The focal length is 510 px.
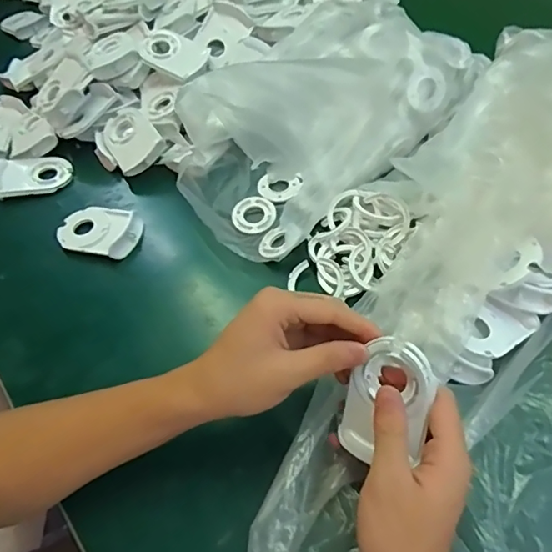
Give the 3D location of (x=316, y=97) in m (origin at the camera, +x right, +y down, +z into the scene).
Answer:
(0.040, -0.175, 0.501)

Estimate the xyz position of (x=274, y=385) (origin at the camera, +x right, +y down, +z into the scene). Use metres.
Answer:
(-0.001, 0.068, 0.317)

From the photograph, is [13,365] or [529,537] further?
[13,365]

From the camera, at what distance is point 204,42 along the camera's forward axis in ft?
2.091

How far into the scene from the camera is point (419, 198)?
47.0cm

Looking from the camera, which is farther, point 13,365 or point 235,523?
point 13,365

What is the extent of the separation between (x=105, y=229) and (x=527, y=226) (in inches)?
15.42

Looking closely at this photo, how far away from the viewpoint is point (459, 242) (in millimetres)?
398

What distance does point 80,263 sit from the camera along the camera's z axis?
0.512m

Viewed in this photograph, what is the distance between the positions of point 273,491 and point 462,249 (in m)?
0.228

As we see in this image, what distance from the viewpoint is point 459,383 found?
398 mm

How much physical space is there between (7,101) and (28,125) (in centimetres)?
7.5

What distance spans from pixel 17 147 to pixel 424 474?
573 mm

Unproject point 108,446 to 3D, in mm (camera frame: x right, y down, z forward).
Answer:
(-107, 110, 334)

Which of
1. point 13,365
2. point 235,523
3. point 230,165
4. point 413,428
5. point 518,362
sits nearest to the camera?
point 413,428

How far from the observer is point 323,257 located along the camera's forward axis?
0.473m

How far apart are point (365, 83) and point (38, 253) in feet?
1.208

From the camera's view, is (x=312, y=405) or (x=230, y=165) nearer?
(x=312, y=405)

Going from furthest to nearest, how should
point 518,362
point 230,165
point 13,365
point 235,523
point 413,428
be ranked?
point 230,165
point 13,365
point 518,362
point 235,523
point 413,428

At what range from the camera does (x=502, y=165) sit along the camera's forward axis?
0.373m

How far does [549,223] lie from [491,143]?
0.317 feet

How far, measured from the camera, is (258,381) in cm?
31.4

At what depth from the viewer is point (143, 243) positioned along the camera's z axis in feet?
1.715
